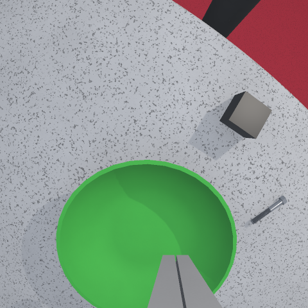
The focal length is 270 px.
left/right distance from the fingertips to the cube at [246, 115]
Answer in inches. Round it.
right 2 inches
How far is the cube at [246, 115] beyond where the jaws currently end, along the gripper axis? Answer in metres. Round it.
approximately 0.07 metres
